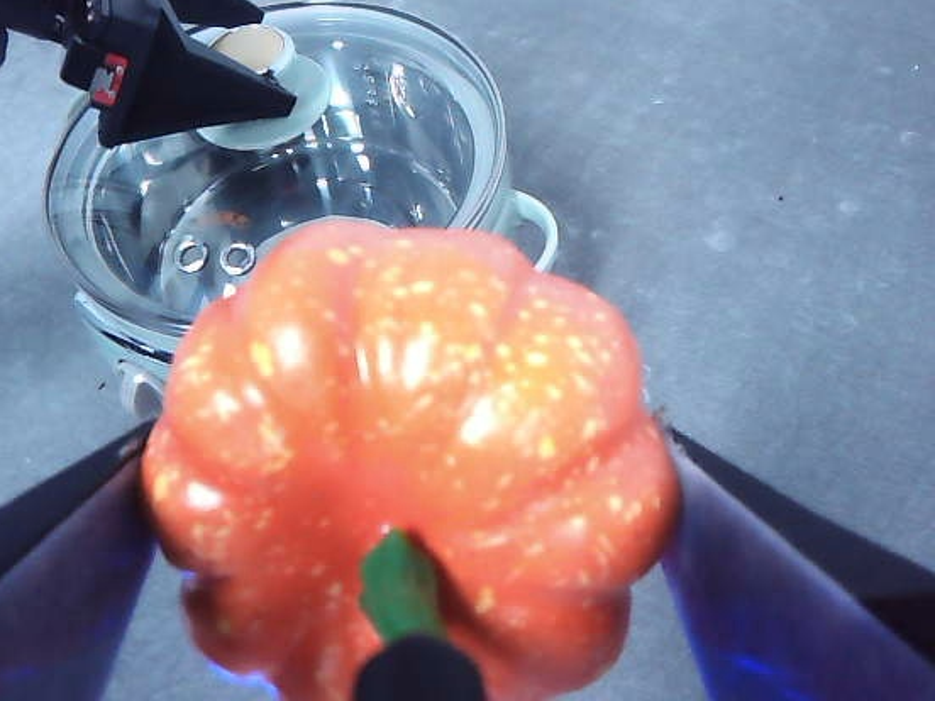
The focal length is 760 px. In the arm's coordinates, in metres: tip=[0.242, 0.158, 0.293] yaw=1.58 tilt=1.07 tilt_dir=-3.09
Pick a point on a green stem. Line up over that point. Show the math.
Green stem: pixel (397, 586)
Spot straight below the gripper: (406, 439)
Error right in the picture ≈ 0.001 m
Error up in the picture ≈ -0.035 m
Picture right, in the arm's axes = (cos(yaw), sin(yaw)) = (cos(1.58), sin(1.58)) = (-0.009, 1.000)
Picture up, in the arm's axes = (-sin(yaw), cos(yaw)) = (-1.000, -0.009)
Move = error right · picture right + error up · picture up = 0.001 · (-0.009, 1.000) + (-0.035) · (-1.000, -0.009) = (0.035, 0.001) m
Goal = tip + move = (0.242, 0.158) + (0.035, 0.001) = (0.277, 0.159) m
Length of the move = √(0.035² + 0.001²) = 0.035 m
Lined up before moving (within 0.02 m)? 0.035 ≥ 0.02, so no
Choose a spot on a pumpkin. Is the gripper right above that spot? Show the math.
Pumpkin: pixel (410, 466)
Spot straight below the gripper: (406, 439)
Error right in the picture ≈ 0.003 m
Error up in the picture ≈ -0.020 m
Picture right, in the arm's axes = (cos(yaw), sin(yaw)) = (cos(1.58), sin(1.58)) = (-0.009, 1.000)
Picture up, in the arm's axes = (-sin(yaw), cos(yaw)) = (-1.000, -0.009)
Move = error right · picture right + error up · picture up = 0.003 · (-0.009, 1.000) + (-0.020) · (-1.000, -0.009) = (0.020, 0.003) m
Goal = tip + move = (0.242, 0.158) + (0.020, 0.003) = (0.262, 0.161) m
Length of the move = √(0.020² + 0.003²) = 0.02022 m
Lined up (within 0.02 m)? 0.02022 ≥ 0.02, so no
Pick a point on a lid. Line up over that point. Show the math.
Lid: pixel (361, 144)
Spot straight below the gripper: (406, 439)
Error right in the picture ≈ -0.044 m
Error up in the picture ≈ 0.327 m
Picture right, in the arm's axes = (cos(yaw), sin(yaw)) = (cos(1.58), sin(1.58)) = (-0.009, 1.000)
Picture up, in the arm's axes = (-sin(yaw), cos(yaw)) = (-1.000, -0.009)
Move = error right · picture right + error up · picture up = -0.044 · (-0.009, 1.000) + 0.327 · (-1.000, -0.009) = (-0.327, -0.047) m
Goal = tip + move = (0.242, 0.158) + (-0.327, -0.047) = (-0.085, 0.111) m
Length of the move = √((-0.327)² + (-0.047)²) = 0.330 m
Lined up before moving (within 0.02 m)? 0.330 ≥ 0.02, so no
